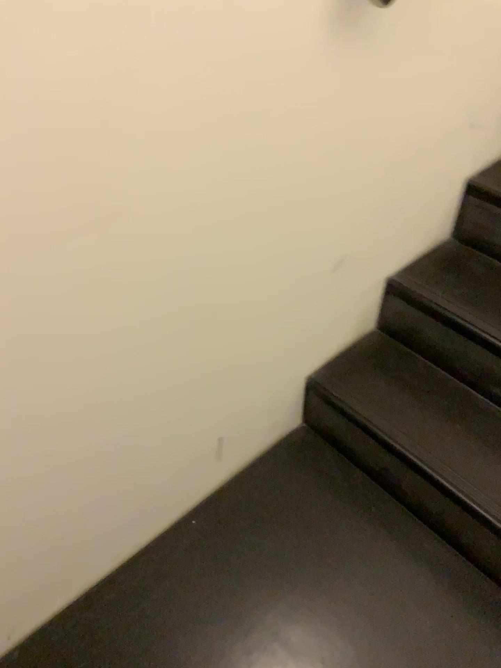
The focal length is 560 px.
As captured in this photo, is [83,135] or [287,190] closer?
[83,135]

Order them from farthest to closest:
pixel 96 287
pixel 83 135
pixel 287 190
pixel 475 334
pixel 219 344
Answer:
pixel 475 334, pixel 219 344, pixel 287 190, pixel 96 287, pixel 83 135

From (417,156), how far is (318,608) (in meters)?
0.97

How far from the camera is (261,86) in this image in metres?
0.78

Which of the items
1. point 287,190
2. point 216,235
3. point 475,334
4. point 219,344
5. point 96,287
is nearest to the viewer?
point 96,287

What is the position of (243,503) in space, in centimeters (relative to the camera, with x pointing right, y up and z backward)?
(-2, -42, -133)

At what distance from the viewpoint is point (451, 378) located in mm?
1357

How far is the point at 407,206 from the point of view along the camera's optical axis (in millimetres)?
1288

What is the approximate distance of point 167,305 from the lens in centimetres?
89

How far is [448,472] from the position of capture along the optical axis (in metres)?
1.18

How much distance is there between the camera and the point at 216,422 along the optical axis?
120cm

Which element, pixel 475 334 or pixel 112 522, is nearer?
pixel 112 522

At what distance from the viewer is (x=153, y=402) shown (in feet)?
3.30

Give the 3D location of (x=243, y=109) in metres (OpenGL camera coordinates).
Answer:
(-0.01, 0.30, -0.78)

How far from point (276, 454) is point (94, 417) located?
63 centimetres

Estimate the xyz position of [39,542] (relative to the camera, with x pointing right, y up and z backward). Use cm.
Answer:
(-37, -38, -99)

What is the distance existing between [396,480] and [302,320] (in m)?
0.43

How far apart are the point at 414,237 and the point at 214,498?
32.0 inches

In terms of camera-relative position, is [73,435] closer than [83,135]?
No

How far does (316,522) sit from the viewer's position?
1292mm

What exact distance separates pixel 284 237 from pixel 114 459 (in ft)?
1.66

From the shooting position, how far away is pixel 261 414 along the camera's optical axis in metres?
1.32

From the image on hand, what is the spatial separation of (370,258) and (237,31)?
2.30 feet
